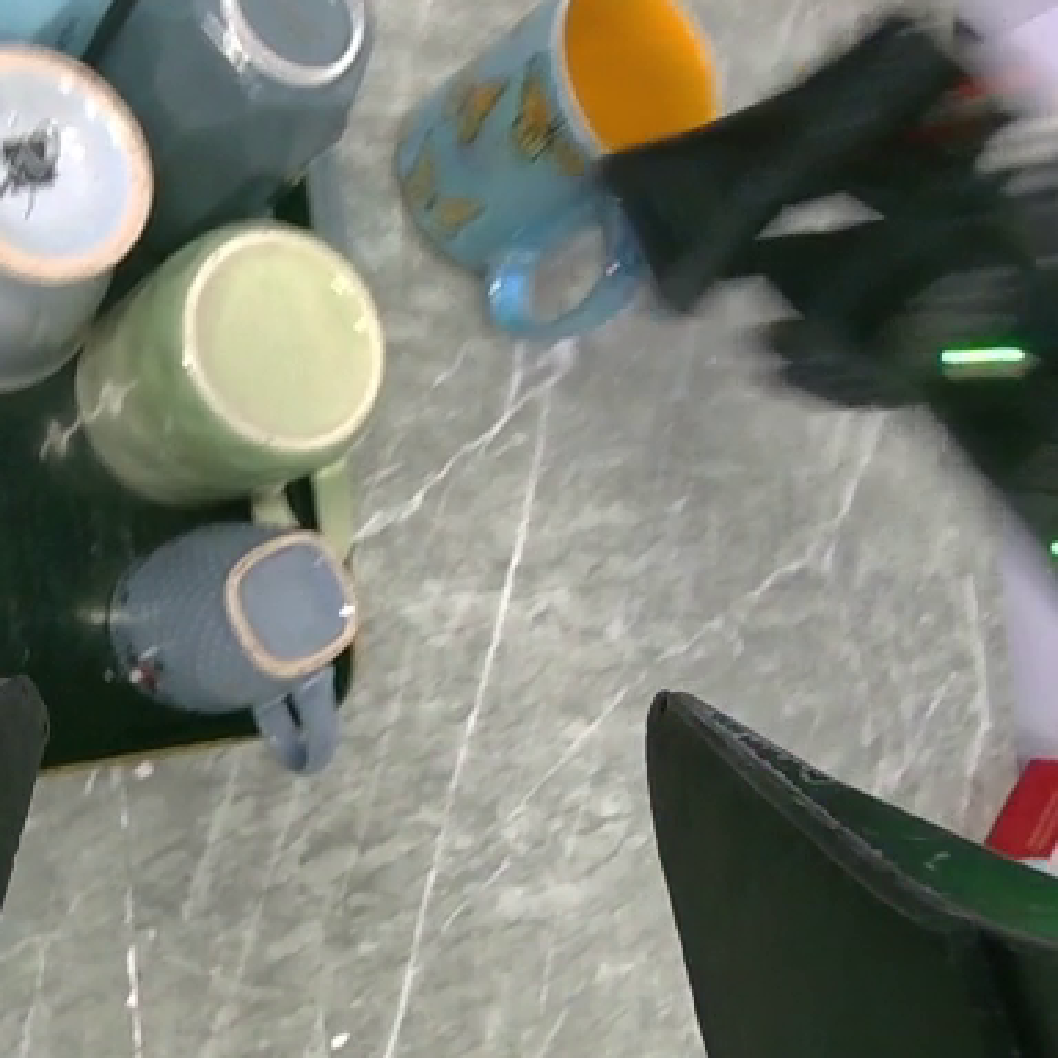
After an up-down flip of the picture, where would the green mug at (230,378) sit relative to the butterfly mug at (602,70): left or right?
left
Using pixel coordinates with the origin at the top-left corner, does the butterfly mug at (602,70) have a larger x value than the green mug at (230,378)?
yes
